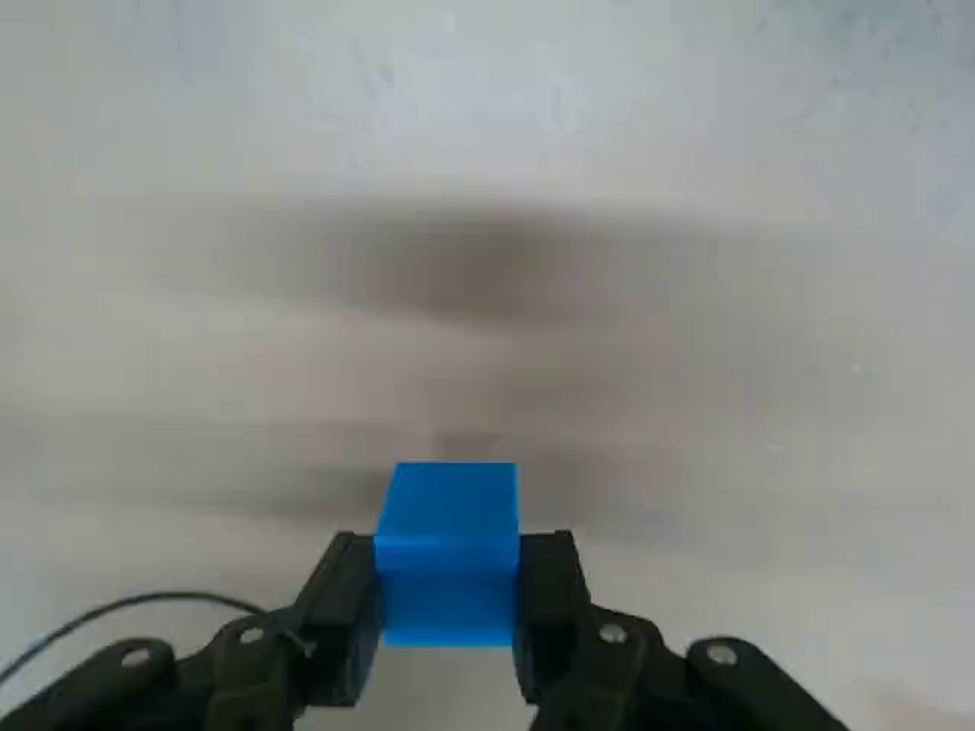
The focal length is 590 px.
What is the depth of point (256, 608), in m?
0.23
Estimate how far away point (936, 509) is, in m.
0.22
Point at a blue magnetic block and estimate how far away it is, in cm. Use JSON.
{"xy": [447, 545], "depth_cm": 12.1}
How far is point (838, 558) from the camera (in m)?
0.22
